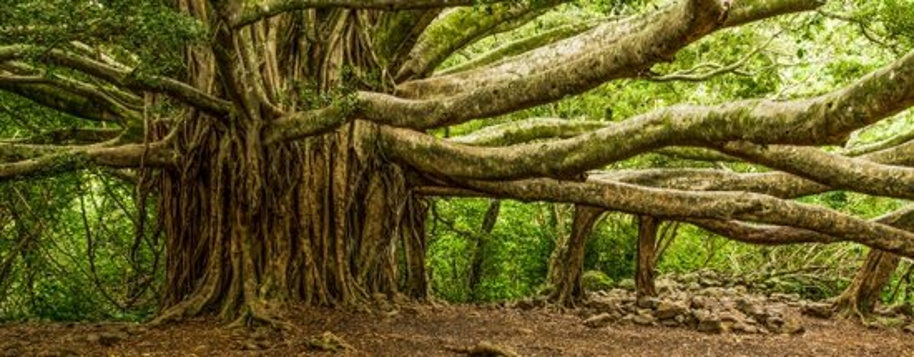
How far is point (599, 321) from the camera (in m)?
8.488
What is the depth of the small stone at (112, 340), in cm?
599.6
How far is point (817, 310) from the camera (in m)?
10.531
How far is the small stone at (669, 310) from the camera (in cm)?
901.6
